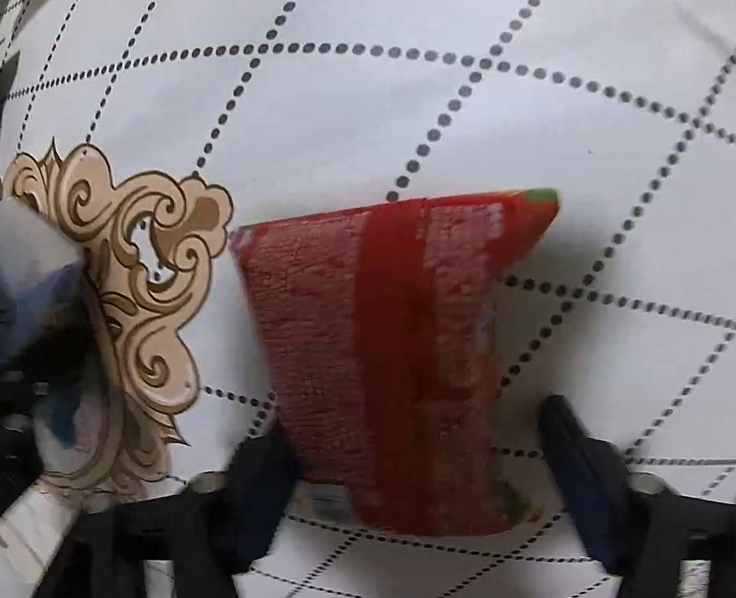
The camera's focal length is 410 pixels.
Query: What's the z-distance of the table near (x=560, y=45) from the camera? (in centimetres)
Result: 7.1 centimetres
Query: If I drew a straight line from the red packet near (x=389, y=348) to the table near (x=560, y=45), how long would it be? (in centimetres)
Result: 7.9 centimetres
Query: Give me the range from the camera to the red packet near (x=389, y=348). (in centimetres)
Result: 8.4 centimetres
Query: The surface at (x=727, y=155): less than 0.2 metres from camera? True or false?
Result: True
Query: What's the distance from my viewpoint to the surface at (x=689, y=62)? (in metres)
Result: 0.063 metres
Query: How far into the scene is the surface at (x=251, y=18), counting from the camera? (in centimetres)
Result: 8.3 centimetres
